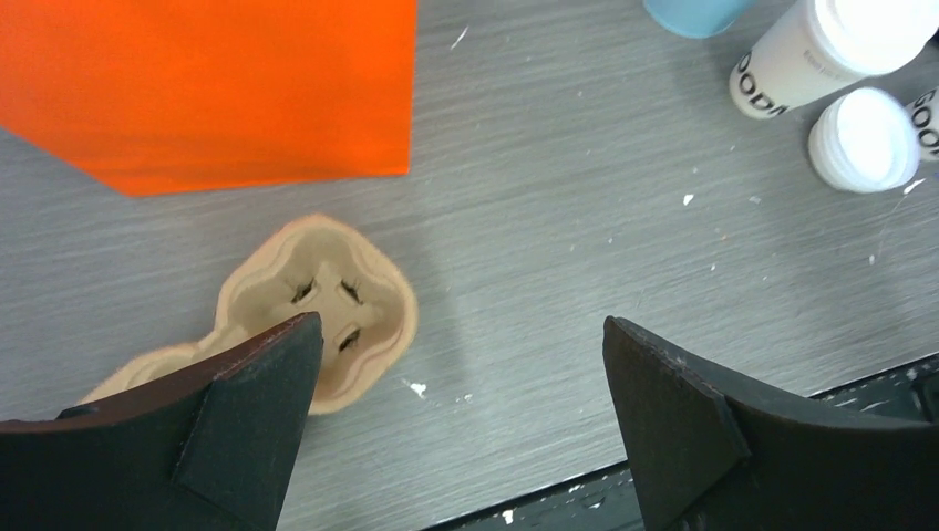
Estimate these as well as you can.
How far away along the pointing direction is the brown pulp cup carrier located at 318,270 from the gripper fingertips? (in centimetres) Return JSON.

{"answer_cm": 12.5}

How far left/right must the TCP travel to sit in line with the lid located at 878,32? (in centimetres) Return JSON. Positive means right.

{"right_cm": 27.8}

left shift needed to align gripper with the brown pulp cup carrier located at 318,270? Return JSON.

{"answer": true}

